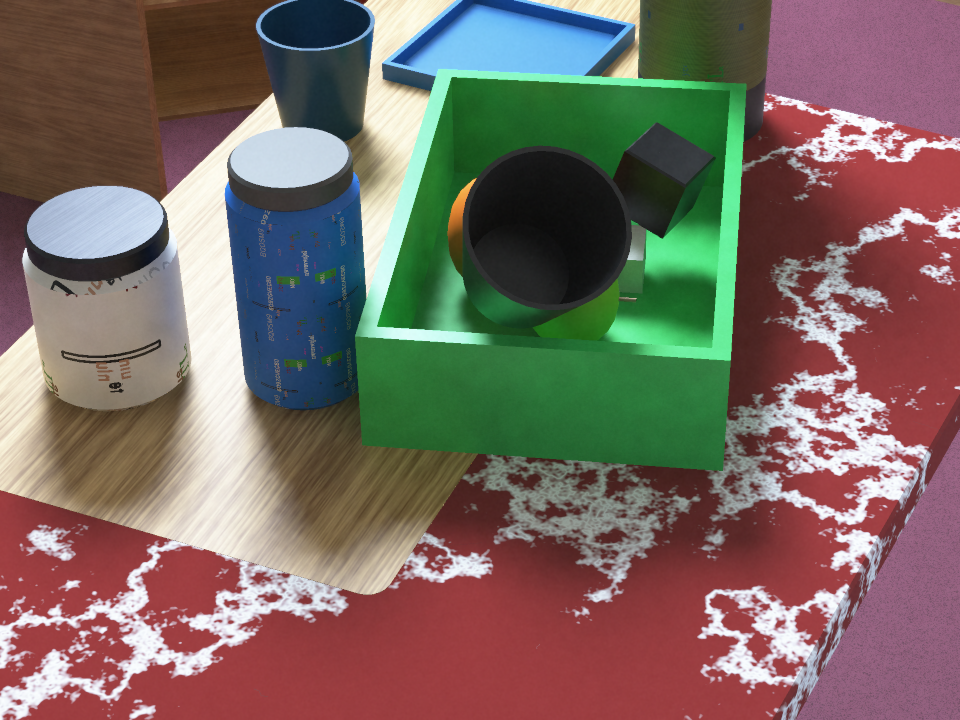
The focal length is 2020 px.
The cup seen at (542, 235) has a depth from the camera of 115 cm.
The distance from the tray seen at (509, 42) to the jar seen at (296, 265) is 47 cm.
The tray seen at (509, 42) appears at a camera distance of 150 cm.
Of the point at (329, 51) and the point at (644, 459), the one with the larger depth is the point at (329, 51).
